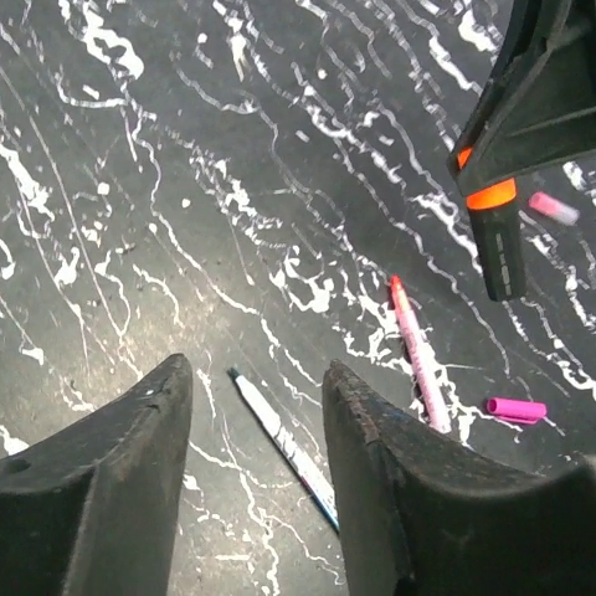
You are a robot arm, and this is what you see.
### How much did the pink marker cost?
Can't tell from the photo

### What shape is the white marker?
Long, thin and cylindrical

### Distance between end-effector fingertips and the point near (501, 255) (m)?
0.229

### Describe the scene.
Two markers and two small pink caps lie on a dark surface with white marble-like veins. Two dark gripper fingers reach in from the bottom edge. At the upper right, another black device holds a dark object with an orange band.

